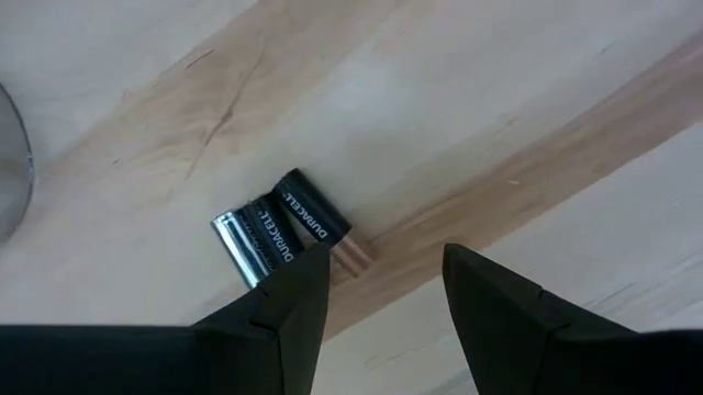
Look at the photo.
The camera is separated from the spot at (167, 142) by 151 mm.
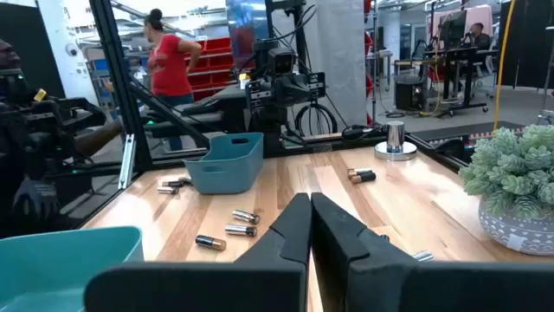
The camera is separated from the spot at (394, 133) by 669 mm.
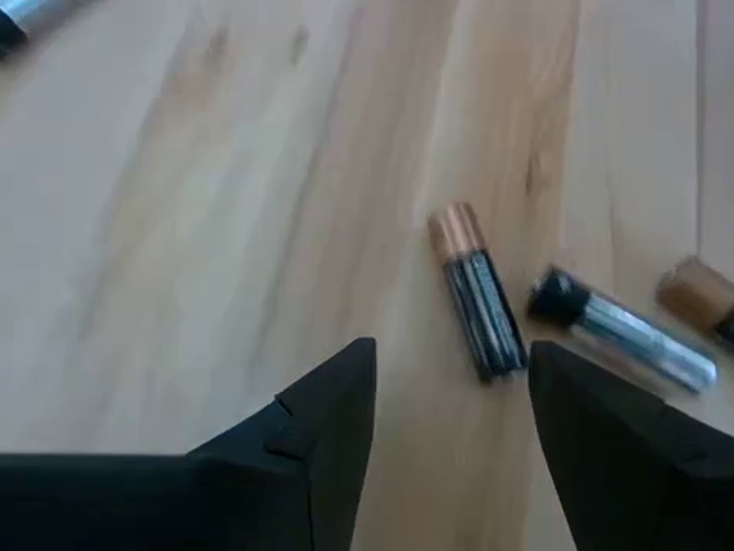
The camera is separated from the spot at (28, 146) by 161 mm.
